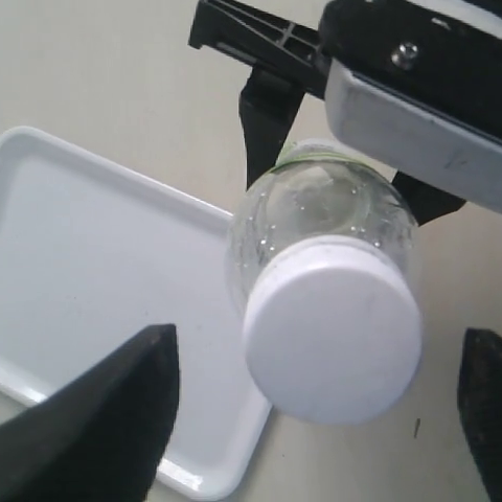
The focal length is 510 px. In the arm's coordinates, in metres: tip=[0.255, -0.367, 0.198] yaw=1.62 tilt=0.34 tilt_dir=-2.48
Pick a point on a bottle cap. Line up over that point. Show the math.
Bottle cap: at (334, 329)
Where the gripper would land: (325, 365)
Error right in the image ≈ 0.003 m
Error up in the image ≈ 0.011 m
Image right, in the arm's axes = (cos(yaw), sin(yaw)) = (cos(1.62), sin(1.62)) = (-0.049, 0.999)
Image up, in the arm's axes = (-sin(yaw), cos(yaw)) = (-0.999, -0.049)
Move = error right · image right + error up · image up = 0.003 · (-0.049, 0.999) + 0.011 · (-0.999, -0.049) = (-0.011, 0.002) m
Target = tip + move = (0.255, -0.367) + (-0.011, 0.002) = (0.244, -0.365) m
Length of the move = √((-0.011)² + 0.002²) = 0.011 m
Lined up to begin with (within 0.02 m)? 0.011 < 0.02, so yes
